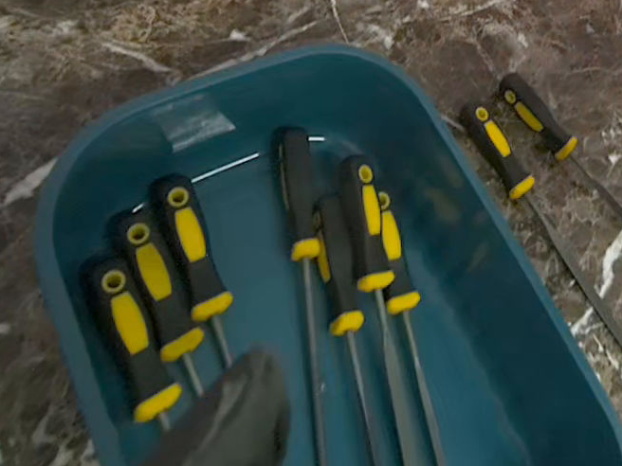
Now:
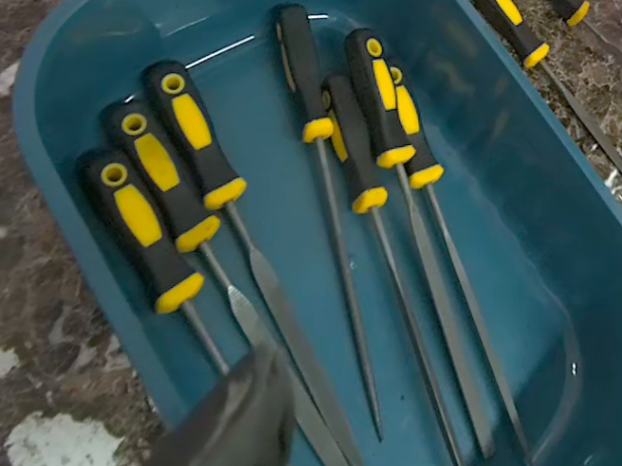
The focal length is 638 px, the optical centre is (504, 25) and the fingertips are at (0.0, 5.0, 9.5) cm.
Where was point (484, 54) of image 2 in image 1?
[465, 187]
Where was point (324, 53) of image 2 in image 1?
[319, 175]
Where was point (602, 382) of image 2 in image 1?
out of view
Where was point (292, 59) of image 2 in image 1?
[289, 179]
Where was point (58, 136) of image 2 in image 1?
[69, 241]
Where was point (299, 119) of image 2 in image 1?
[289, 238]
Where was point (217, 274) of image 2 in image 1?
[194, 386]
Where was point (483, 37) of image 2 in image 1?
[464, 172]
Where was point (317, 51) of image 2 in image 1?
[313, 173]
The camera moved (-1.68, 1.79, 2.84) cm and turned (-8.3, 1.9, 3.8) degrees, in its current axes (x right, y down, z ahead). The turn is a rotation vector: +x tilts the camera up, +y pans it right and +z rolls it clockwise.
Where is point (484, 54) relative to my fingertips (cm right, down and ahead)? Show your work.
Match in image 1: (465, 187)
Lens distortion: small, but non-square pixels can throw off triangulation
Depth ≈ 28.3 cm
Right of the camera = (x − centre x) × depth / focal length = (484 − 504) × 28.3 / 638 = -0.9 cm
Down from the camera = (y − centre y) × depth / focal length = (54 − 25) × 28.3 / 638 = 1.3 cm
From the fingertips = (right, down, depth) − fingertips = (-0.9, 1.3, 28.3) − (0.0, 5.0, 9.5) = (-0.9, -3.7, 18.8) cm
Is that point where the fingertips would close? no
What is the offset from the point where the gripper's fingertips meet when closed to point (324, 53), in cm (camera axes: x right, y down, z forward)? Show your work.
Match in image 1: (319, 175)
Lens distortion: small, but non-square pixels can throw off triangulation
Depth ≈ 30.9 cm
Right of the camera = (x − centre x) × depth / focal length = (324 − 504) × 30.9 / 638 = -8.7 cm
Down from the camera = (y − centre y) × depth / focal length = (53 − 25) × 30.9 / 638 = 1.4 cm
From the fingertips = (right, down, depth) − fingertips = (-8.7, 1.4, 30.9) − (0.0, 5.0, 9.5) = (-8.7, -3.6, 21.4) cm
Is that point where the fingertips would close? no
